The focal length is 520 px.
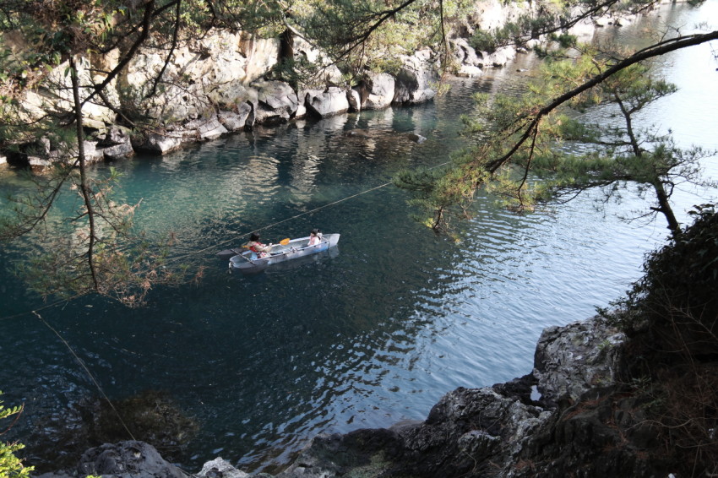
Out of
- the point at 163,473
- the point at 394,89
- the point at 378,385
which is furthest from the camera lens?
the point at 394,89

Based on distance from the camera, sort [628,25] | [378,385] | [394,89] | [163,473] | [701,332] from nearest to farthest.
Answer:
[701,332] < [163,473] < [378,385] < [394,89] < [628,25]

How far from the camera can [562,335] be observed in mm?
10625

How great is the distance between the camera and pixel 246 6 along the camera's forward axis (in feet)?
38.7

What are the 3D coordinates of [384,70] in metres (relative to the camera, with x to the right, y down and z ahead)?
(1.59, -10.38, 32.31)

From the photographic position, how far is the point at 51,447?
29.3 feet

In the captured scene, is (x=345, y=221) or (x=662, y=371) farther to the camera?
(x=345, y=221)

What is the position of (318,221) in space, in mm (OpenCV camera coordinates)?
(-1408, -608, 18406)

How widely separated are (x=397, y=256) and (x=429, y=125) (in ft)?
53.8

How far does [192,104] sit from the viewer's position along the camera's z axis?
25984 millimetres

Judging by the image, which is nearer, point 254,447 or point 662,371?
point 662,371

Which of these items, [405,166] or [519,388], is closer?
[519,388]

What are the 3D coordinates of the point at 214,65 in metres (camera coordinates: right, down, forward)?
(-7.41, -8.88, 26.84)

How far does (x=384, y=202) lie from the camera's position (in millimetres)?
20219

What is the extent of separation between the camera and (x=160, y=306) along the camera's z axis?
13.2m

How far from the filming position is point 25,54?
6.23 meters

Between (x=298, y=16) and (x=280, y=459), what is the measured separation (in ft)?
54.9

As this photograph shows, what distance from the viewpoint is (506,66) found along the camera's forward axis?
4822 cm

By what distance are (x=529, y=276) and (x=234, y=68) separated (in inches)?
782

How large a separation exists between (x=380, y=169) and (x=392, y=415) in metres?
15.0

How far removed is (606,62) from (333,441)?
8.04m

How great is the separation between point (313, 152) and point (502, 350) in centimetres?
1595

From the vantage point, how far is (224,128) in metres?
27.4
